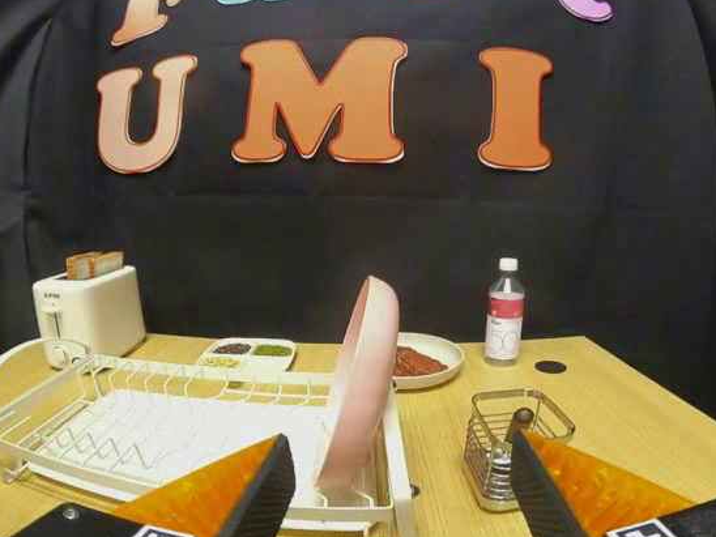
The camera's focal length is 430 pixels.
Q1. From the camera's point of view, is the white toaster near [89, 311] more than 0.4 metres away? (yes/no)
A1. Yes

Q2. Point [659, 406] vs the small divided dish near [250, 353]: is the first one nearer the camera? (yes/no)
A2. Yes

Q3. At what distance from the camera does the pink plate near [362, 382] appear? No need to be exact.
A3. Around 0.26 metres

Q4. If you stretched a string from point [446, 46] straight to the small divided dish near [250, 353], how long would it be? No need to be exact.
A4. Around 0.77 metres

